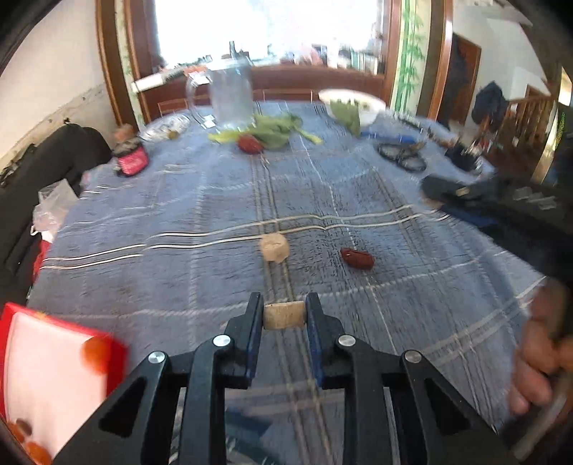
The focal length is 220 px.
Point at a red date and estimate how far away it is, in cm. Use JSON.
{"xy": [357, 258], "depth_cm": 18.8}
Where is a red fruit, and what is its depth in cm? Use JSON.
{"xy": [249, 143], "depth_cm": 31.3}
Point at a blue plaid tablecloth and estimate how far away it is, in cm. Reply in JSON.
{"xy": [178, 214], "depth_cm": 23.7}
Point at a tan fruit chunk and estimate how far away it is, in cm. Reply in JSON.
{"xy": [284, 315], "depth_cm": 10.8}
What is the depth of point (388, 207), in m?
0.238
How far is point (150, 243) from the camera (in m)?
0.210
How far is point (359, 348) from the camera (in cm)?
7.1
